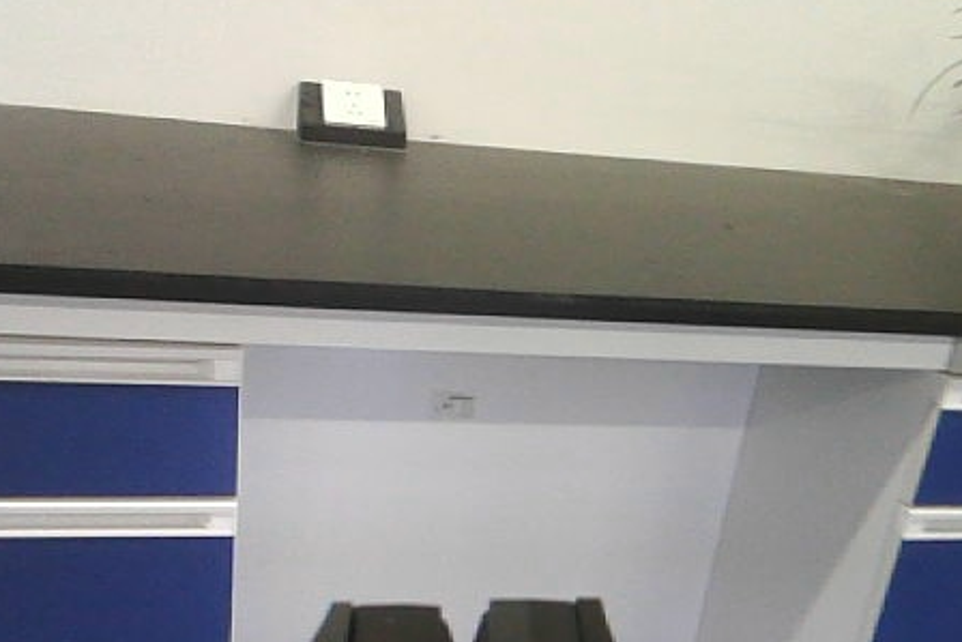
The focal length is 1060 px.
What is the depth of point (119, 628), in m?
1.000
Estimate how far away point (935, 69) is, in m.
1.701
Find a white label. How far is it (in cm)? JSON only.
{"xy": [353, 104], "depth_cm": 149.7}
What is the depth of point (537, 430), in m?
1.425
